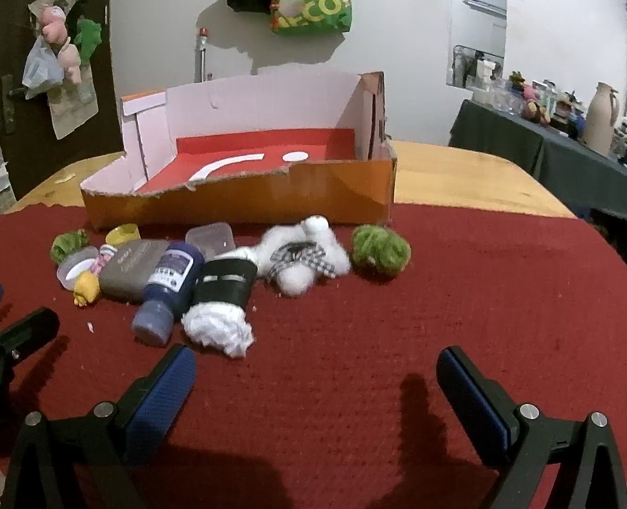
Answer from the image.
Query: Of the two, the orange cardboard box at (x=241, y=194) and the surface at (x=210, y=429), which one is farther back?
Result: the orange cardboard box at (x=241, y=194)
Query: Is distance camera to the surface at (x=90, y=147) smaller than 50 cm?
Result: no
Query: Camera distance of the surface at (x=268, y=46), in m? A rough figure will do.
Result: 1.09 m
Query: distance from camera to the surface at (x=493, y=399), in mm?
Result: 66 mm
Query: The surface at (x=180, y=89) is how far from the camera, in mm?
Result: 336 mm
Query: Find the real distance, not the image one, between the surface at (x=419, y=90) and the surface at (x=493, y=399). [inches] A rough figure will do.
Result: 56 in
